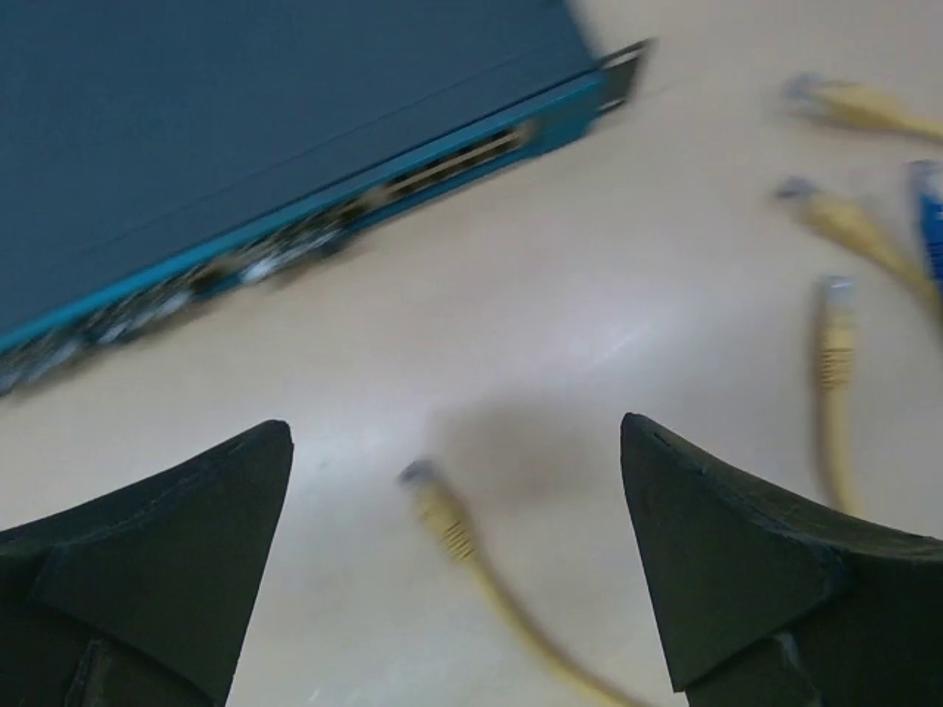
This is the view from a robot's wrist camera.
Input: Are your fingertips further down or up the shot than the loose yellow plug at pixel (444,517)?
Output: Up
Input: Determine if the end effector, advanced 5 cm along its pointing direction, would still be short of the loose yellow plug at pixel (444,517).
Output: No
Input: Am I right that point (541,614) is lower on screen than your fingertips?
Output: Yes
